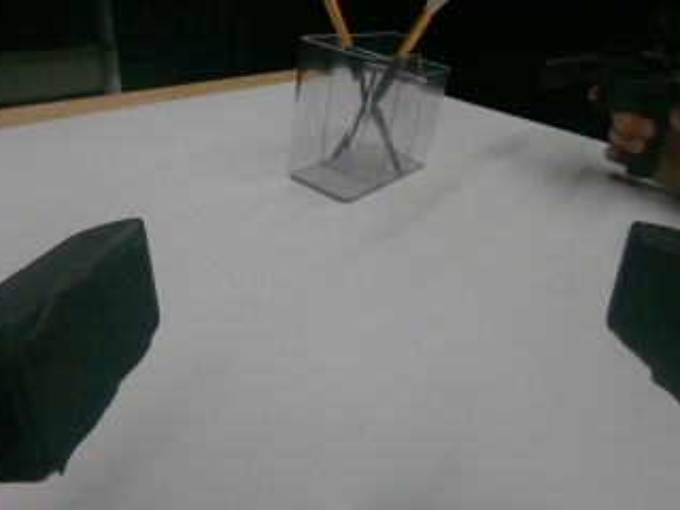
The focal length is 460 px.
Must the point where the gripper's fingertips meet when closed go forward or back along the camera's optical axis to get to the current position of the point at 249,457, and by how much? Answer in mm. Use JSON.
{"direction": "forward", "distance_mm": 54}

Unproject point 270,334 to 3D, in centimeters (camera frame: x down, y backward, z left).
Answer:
(3.8, -21.9, 3.2)

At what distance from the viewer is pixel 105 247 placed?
0.229 ft

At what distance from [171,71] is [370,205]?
71.65 inches

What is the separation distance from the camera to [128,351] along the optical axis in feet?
0.24

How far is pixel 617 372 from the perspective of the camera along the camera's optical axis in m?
0.23

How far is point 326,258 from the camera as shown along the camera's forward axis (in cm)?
27.8

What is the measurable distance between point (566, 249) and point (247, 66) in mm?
1567

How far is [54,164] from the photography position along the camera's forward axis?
0.33 meters

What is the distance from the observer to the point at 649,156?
0.42 meters

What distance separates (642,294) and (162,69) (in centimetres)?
205.7

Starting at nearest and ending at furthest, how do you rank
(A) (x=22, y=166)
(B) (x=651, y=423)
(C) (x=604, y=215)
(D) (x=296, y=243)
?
(B) (x=651, y=423) < (D) (x=296, y=243) < (A) (x=22, y=166) < (C) (x=604, y=215)

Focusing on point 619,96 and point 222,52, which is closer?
point 619,96

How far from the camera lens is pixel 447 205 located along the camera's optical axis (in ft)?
1.19

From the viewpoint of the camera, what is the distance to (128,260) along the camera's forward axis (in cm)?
7.4

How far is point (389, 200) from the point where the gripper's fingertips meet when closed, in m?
0.25

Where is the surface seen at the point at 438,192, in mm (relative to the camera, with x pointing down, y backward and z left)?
(-52, -382, -82)

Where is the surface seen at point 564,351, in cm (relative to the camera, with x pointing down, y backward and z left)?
(5.0, -23.7, -11.7)

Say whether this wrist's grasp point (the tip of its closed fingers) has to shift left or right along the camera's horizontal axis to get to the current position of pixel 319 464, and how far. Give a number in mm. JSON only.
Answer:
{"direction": "left", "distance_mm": 20}

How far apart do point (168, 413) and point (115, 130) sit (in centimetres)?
30.2

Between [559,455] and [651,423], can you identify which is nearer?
[559,455]

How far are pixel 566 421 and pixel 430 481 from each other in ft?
0.24

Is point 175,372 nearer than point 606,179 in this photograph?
Yes

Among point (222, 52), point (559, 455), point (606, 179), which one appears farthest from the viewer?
point (222, 52)

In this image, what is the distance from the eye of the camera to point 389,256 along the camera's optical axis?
290 mm

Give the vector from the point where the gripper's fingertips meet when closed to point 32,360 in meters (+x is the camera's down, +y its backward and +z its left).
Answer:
(0.010, 0.057, 0.048)

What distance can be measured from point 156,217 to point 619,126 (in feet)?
1.35
